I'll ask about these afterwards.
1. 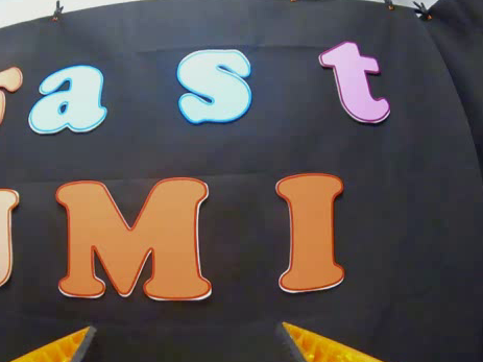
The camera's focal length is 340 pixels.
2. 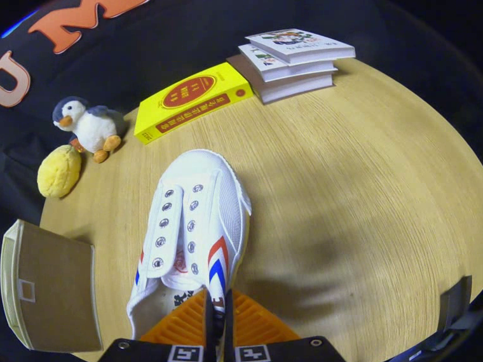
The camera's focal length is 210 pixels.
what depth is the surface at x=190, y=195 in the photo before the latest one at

76.3 cm.

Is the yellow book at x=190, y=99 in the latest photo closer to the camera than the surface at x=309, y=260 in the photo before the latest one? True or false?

True.

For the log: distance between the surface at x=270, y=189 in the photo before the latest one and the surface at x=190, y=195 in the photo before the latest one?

18.4 cm.

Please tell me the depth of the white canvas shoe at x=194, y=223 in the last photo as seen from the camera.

15.0 cm.

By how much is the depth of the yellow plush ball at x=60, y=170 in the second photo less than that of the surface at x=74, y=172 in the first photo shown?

36.7 cm.

